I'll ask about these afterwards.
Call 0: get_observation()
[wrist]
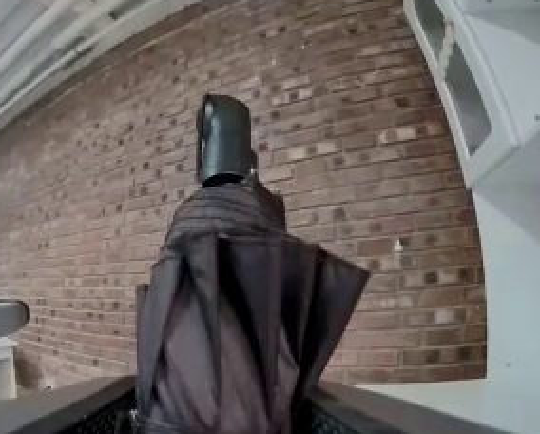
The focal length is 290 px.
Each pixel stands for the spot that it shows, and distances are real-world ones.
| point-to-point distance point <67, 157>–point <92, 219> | 0.50 m. |
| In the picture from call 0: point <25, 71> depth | 1.37 m. |
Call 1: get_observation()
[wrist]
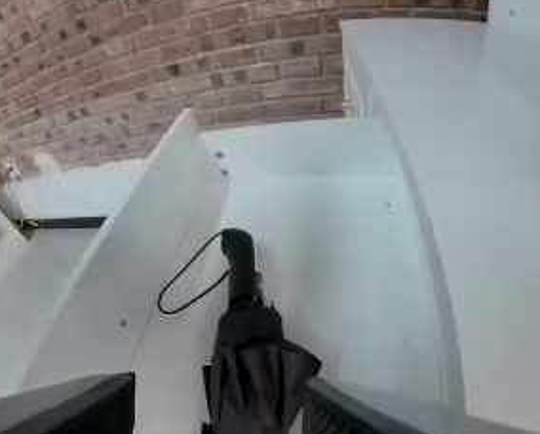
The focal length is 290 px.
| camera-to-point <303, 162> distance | 0.41 m. |
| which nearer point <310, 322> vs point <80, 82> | Point <310, 322>. |
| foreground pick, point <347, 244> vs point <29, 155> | Point <347, 244>. |
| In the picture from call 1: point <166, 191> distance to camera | 0.32 m. |
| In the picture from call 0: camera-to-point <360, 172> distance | 0.92 m. |
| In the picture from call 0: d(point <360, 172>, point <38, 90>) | 2.23 m. |
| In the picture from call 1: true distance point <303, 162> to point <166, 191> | 0.19 m. |
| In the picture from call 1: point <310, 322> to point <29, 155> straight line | 1.52 m. |
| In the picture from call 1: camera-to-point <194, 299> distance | 0.29 m. |
